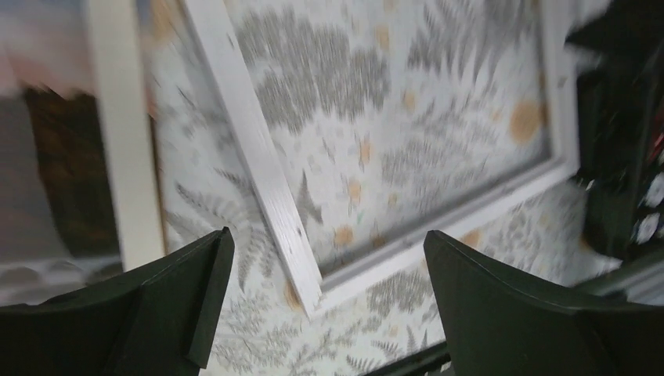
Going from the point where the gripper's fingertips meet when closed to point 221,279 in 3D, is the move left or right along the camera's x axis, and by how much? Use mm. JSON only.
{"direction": "left", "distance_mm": 43}

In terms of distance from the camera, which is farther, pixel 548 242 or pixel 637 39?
pixel 548 242

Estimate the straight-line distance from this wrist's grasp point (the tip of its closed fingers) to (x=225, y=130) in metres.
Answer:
0.139

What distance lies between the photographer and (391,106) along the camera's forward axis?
0.972 feet

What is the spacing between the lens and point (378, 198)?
31.1 cm

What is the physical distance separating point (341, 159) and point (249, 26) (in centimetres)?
12.2

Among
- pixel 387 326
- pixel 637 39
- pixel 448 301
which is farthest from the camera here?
pixel 387 326

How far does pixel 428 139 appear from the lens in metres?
0.320

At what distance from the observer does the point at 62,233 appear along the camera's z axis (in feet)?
0.709

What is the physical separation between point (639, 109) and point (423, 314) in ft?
1.077

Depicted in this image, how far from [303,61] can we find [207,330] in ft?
0.675

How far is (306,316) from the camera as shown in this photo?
0.302m

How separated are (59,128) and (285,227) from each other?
163mm

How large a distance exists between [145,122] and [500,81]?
325 millimetres

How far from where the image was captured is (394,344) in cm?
35.5

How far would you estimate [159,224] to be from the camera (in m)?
0.239

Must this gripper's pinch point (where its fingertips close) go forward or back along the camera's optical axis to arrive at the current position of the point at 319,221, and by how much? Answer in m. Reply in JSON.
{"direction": "forward", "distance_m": 0.142}

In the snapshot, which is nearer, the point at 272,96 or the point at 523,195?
the point at 272,96

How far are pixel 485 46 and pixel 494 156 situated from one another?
0.111 meters

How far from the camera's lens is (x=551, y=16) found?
13.81 inches

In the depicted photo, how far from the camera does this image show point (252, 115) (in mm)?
252

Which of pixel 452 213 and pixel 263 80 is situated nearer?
pixel 263 80

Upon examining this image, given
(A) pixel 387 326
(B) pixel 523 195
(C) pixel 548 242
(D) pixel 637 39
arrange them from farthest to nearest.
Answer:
(C) pixel 548 242, (B) pixel 523 195, (A) pixel 387 326, (D) pixel 637 39

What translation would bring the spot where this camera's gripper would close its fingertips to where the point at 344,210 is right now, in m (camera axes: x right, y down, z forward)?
(0.011, -0.002, 0.149)

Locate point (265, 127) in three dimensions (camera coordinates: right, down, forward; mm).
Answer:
(-52, -49, 257)

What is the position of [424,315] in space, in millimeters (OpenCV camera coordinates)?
(98, 134, 364)

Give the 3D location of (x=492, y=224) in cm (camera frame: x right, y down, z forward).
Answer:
(17.9, 3.7, 37.8)
